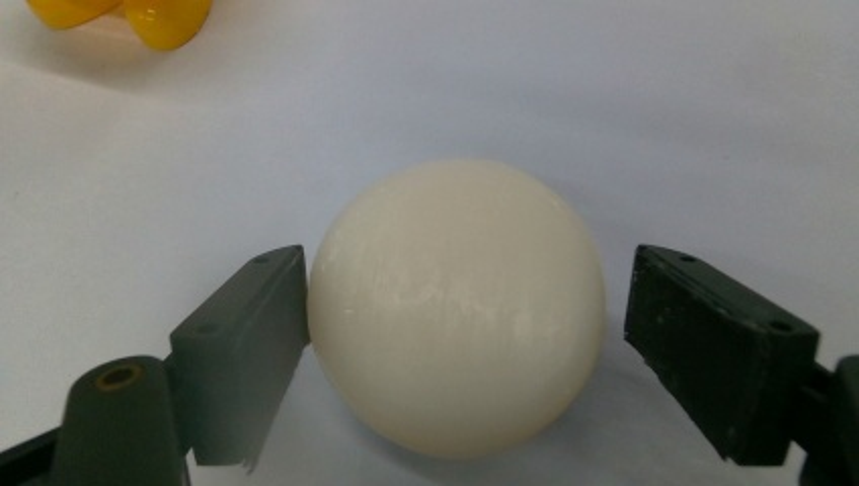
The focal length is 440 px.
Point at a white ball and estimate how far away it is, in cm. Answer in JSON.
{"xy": [456, 300], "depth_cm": 7.3}
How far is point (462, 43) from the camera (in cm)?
17.0
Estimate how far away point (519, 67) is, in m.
0.162
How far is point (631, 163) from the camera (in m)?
0.140
